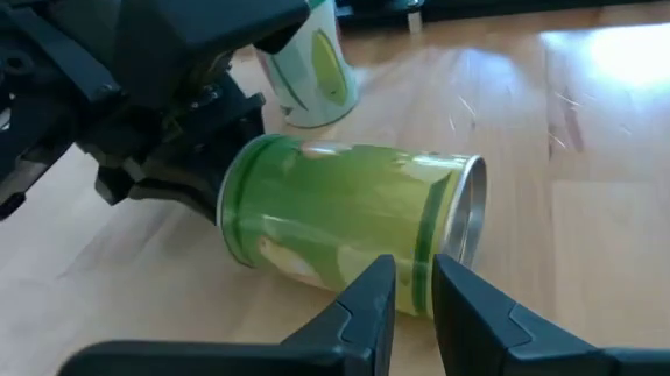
the green can near column 328, row 204 offset from the fingertips along pointing direction: 3.6cm
hand lateral shift for the green can near column 328, row 204: 2.8cm to the left
